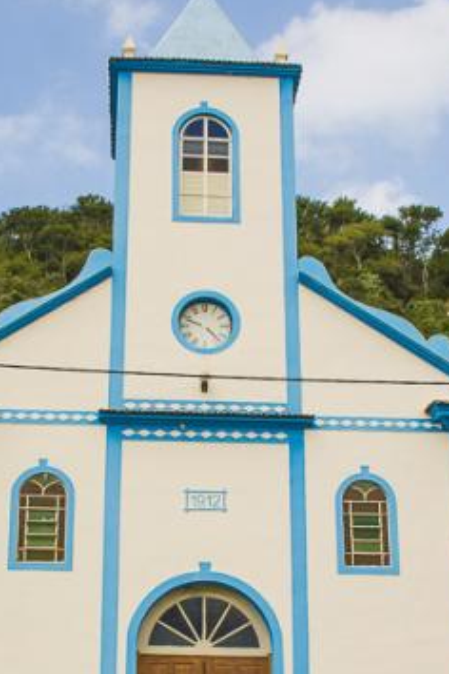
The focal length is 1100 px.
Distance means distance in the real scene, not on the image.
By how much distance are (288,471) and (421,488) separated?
5.60ft

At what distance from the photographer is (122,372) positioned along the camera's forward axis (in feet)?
46.1

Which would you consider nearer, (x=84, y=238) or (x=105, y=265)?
(x=105, y=265)

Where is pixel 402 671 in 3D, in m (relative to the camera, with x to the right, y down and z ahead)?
(2.16, 4.03, 13.10)

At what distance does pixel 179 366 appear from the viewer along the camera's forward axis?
1433cm

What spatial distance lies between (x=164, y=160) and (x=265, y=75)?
2009 millimetres

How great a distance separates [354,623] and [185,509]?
250 centimetres

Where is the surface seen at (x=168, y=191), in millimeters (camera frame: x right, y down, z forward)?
(-773, -1985, 15339)

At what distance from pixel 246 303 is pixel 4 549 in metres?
4.54

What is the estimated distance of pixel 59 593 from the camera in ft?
42.6

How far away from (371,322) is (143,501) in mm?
3868

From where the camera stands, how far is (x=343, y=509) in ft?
45.4

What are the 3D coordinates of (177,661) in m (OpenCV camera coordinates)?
(-0.57, 3.96, 13.20)

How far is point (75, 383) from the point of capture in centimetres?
1401

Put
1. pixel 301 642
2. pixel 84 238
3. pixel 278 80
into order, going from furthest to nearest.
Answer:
pixel 84 238, pixel 278 80, pixel 301 642

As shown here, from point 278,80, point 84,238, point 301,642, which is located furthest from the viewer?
point 84,238

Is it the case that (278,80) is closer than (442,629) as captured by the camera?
No

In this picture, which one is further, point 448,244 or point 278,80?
point 448,244

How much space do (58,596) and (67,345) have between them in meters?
3.24

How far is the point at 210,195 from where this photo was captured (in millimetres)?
15485

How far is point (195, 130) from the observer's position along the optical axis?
51.8ft

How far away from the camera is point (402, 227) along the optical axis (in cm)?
5867

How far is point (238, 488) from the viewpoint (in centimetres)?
1376
